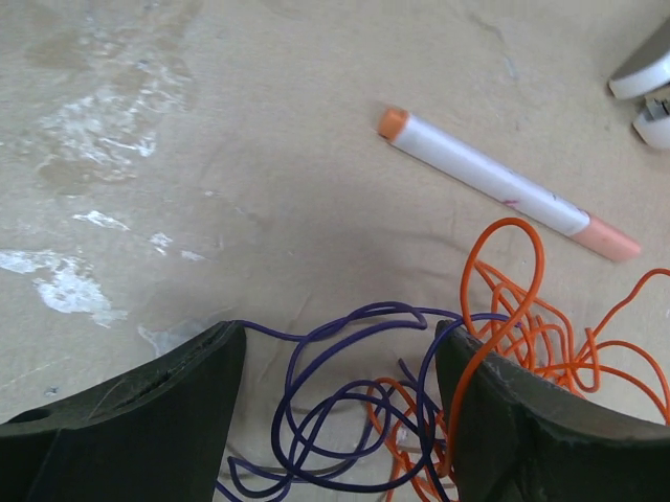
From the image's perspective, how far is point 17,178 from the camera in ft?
0.46

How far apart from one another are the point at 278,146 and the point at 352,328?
0.07 m

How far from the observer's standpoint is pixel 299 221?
0.16 meters

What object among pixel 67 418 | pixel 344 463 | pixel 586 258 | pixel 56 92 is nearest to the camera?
pixel 67 418

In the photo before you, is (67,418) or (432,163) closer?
(67,418)

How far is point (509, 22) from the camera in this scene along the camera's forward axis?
17.8 centimetres

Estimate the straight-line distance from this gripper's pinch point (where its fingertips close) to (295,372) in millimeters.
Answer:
26

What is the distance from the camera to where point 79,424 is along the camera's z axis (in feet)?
0.22

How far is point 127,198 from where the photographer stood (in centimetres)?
14.7

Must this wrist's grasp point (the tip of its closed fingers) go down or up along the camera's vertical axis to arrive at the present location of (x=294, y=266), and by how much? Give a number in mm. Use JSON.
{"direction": "up", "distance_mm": 21}

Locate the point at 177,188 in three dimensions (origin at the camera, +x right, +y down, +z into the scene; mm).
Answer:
(-51, -20, 151)

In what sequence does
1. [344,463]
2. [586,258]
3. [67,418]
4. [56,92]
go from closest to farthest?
1. [67,418]
2. [56,92]
3. [344,463]
4. [586,258]

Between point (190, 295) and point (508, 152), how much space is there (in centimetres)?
13.3

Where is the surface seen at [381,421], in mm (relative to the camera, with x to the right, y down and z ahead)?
(18, 64, 167)

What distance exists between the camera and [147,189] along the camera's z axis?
5.85 inches

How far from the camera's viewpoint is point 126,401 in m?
0.08

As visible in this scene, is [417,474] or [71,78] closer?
[71,78]

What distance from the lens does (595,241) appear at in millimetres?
180

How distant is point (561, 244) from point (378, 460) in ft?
0.38

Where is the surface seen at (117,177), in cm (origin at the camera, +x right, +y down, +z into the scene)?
(-6.9, -2.3, 14.7)

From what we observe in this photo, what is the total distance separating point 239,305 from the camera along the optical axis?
15.6 centimetres

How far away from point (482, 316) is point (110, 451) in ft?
0.46

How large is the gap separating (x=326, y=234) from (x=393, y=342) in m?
0.05

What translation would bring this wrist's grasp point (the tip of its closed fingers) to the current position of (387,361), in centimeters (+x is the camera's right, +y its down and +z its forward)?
(1.9, 1.5, 2.0)

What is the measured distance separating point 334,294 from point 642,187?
14.9 cm

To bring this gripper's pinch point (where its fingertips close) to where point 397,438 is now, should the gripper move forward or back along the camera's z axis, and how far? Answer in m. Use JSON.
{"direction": "forward", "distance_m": 0.021}

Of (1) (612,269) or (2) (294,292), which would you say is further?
(1) (612,269)
